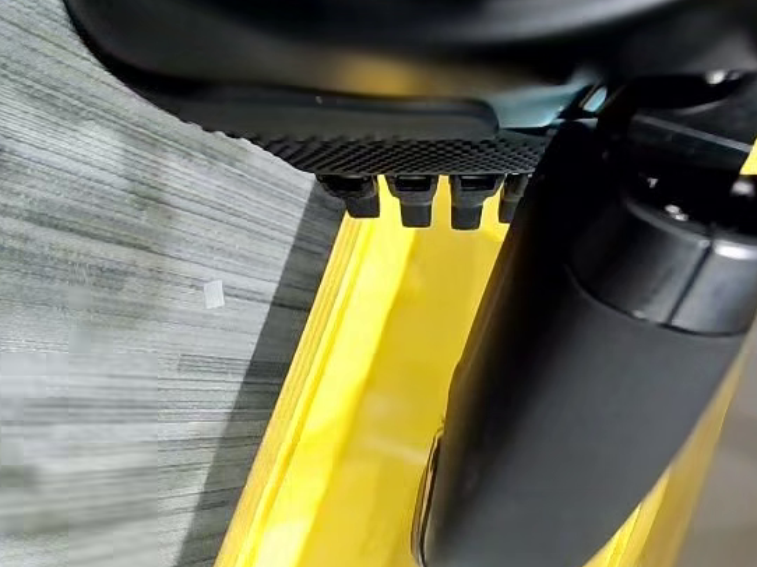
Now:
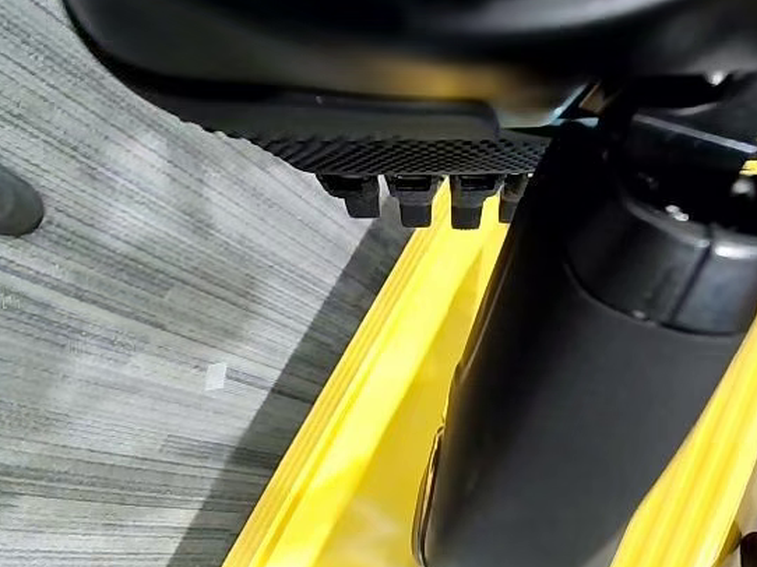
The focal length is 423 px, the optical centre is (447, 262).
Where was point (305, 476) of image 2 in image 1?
[318, 366]
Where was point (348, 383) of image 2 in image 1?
[343, 276]
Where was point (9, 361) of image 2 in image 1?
[1, 297]
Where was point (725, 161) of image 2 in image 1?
on the gripper
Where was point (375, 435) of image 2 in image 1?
[378, 322]
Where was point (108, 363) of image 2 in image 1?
[103, 291]
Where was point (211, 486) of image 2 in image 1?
[235, 398]
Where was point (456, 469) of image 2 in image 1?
on the gripper
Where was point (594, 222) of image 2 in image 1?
on the gripper
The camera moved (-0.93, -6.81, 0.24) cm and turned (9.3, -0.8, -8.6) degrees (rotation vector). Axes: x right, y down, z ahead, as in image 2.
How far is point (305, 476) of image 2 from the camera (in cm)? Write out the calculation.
In image 1: (318, 366)
Lens distortion: small
With the camera's turn undone = (318, 366) rotated by (-9.3, 0.8, 8.6) degrees = (298, 420)
Shift in y = 420 - 476 = -56 px
Pixels from centre = 420 - 262 = 158 px
Depth = (focal length * move down - pixels from centre * move ahead) / shift = (423 * (-6.81) - 158 * 0.24) / (-56) = (-2880.63 - 37.92) / (-56) = -2918.55 / (-56) = 52.1 cm
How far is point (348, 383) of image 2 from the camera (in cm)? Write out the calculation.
In image 1: (343, 276)
Lens distortion: small
With the camera's turn undone = (343, 276) rotated by (-9.3, 0.8, 8.6) degrees = (342, 330)
Shift in y = 330 - 383 = -53 px
Pixels from centre = 330 - 262 = 68 px
Depth = (focal length * move down - pixels from centre * move ahead) / shift = (423 * (-6.81) - 68 * 0.24) / (-53) = (-2880.63 - 16.32) / (-53) = -2896.95 / (-53) = 54.7 cm
